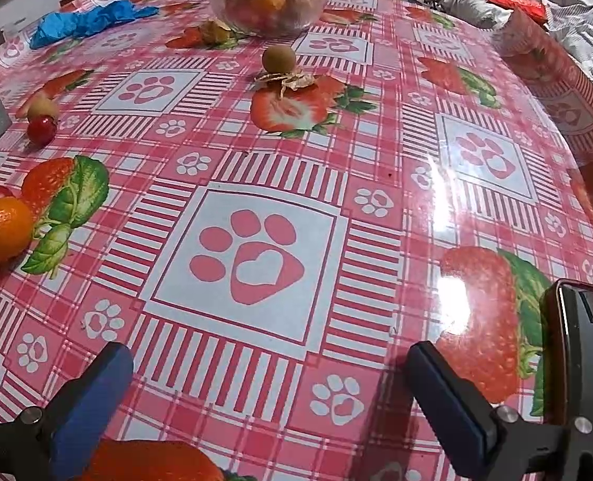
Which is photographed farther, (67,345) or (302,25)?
(302,25)

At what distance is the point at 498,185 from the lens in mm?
174

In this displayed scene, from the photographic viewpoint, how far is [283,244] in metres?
0.14

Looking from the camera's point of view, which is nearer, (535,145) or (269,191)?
(269,191)

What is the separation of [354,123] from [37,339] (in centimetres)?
21.1

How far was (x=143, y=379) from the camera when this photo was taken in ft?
0.33

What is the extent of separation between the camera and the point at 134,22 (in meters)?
0.34

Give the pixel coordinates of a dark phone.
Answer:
[586,358]

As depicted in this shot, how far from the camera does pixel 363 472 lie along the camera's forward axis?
0.290 feet

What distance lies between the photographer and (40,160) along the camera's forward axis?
0.553 ft

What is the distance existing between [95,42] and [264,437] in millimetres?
455

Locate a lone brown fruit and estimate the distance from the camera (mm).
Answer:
(278,58), 209 mm

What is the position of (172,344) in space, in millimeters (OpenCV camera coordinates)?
(-46, 39, 110)

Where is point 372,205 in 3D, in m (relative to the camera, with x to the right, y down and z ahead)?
(0.037, -0.017, 0.155)

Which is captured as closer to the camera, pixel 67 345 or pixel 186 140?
pixel 67 345

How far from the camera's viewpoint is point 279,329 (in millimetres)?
117

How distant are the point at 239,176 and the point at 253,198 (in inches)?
0.66

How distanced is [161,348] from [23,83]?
1.290 feet

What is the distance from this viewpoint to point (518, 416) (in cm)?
6.2
